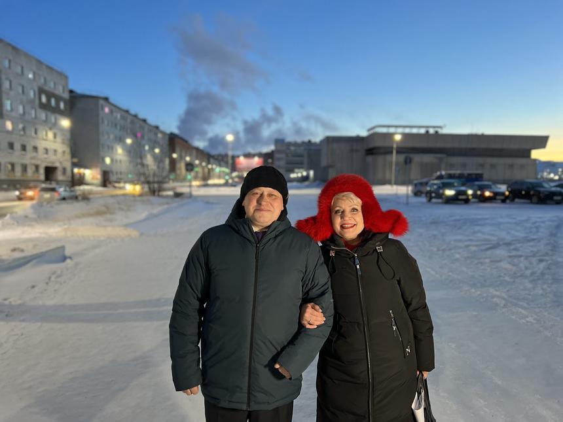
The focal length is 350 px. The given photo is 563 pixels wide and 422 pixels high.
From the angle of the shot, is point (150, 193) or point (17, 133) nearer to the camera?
point (150, 193)

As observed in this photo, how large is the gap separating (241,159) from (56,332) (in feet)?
249

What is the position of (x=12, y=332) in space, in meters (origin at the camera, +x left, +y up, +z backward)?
(3.45, -1.56, -4.54)

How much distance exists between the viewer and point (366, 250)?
2143mm

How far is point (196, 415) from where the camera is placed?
2918mm

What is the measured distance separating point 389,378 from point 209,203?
72.6 ft

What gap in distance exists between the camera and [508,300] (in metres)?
5.43

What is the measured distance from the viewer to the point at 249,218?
205cm

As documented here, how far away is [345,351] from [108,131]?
259ft

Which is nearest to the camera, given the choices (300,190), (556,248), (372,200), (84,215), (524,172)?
(372,200)

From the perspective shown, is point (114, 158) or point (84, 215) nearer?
point (84, 215)

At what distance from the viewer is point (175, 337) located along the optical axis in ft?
6.29

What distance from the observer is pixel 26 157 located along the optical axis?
4950cm

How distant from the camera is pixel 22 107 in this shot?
49.2 metres

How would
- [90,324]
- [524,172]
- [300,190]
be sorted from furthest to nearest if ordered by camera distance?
[524,172] > [300,190] > [90,324]

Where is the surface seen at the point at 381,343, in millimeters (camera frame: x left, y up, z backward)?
(-592, -783, -2082)

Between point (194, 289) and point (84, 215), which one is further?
point (84, 215)

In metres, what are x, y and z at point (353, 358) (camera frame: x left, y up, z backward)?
(-0.42, -0.87, -2.08)

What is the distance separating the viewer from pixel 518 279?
21.4 feet

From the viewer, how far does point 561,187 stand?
29.0m

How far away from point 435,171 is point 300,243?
65.3 metres

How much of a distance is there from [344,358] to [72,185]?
61258 millimetres

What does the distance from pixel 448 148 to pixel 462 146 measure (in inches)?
99.9
